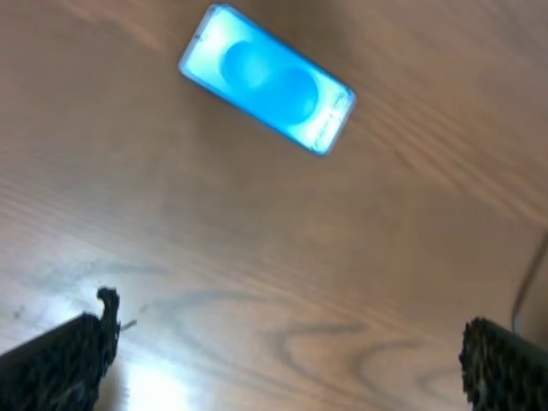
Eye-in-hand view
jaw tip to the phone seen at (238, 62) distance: 30 cm
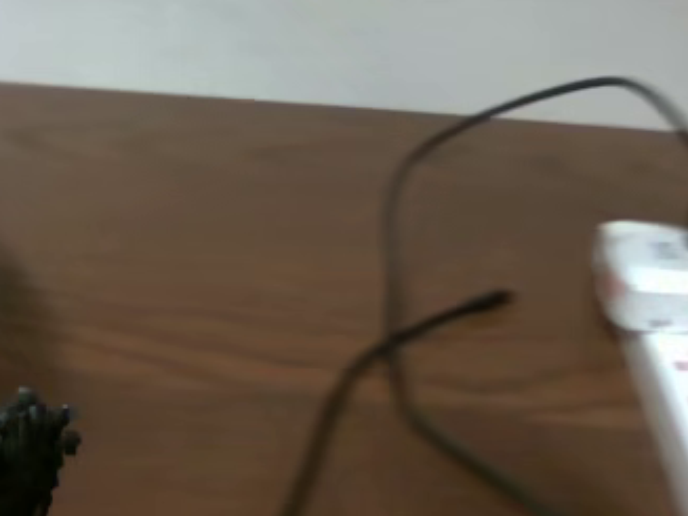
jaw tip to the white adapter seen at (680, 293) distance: 28 cm
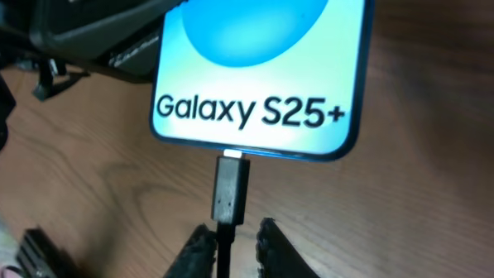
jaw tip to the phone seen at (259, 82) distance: 6 cm
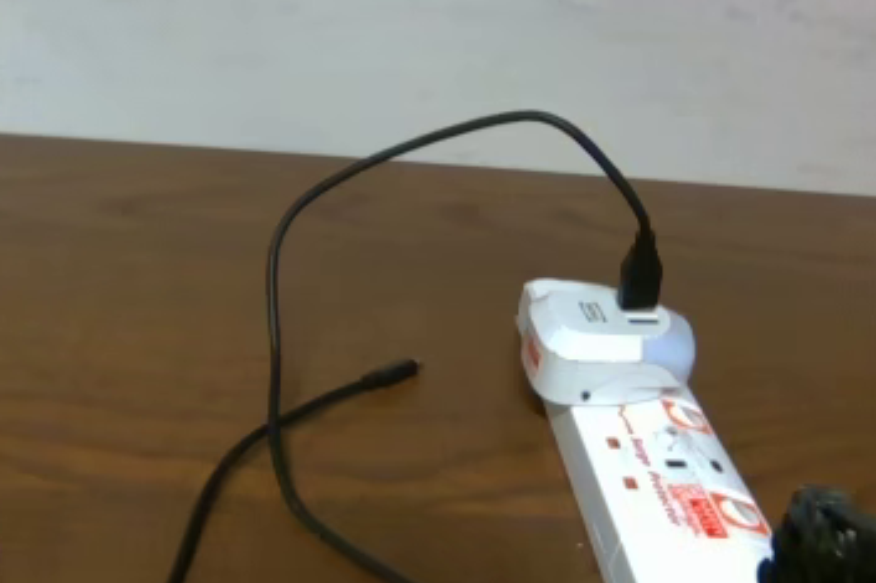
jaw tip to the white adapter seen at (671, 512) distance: 24 cm
